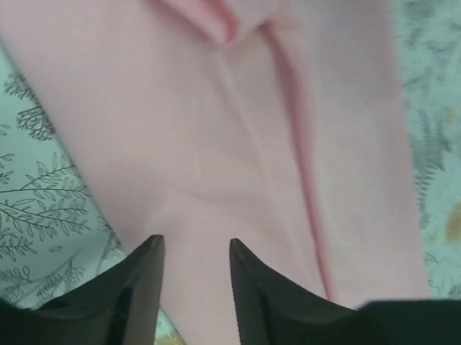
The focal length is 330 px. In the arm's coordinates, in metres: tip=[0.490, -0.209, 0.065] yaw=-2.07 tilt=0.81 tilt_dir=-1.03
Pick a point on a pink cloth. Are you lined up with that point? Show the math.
Pink cloth: at (202, 134)
Where the gripper would land if lowered vertically: (157, 220)
Gap right in the image ≈ 0.028 m
Gap up in the image ≈ 0.049 m
Image right, in the arm's axes = (cos(yaw), sin(yaw)) = (cos(-2.07), sin(-2.07)) = (-0.479, -0.878)
Image up, in the arm's axes = (-sin(yaw), cos(yaw)) = (0.878, -0.479)
Move = gap right * image right + gap up * image up = 0.028 * (-0.479, -0.878) + 0.049 * (0.878, -0.479) = (0.030, -0.048) m
Goal = tip + move = (0.490, -0.209) + (0.030, -0.048) = (0.520, -0.257) m
Distance to move = sqrt(0.030^2 + (-0.048)^2) = 0.057 m
Lined up (within 0.02 m)? 0.057 >= 0.02, so no
